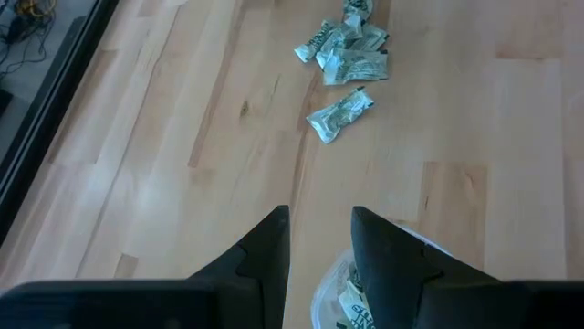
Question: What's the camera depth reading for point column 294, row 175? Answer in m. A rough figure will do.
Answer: 0.26

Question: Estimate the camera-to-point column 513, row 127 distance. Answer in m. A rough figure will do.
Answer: 0.21

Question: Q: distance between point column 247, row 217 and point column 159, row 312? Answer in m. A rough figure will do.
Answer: 0.22

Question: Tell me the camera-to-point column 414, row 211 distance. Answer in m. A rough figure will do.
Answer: 0.22

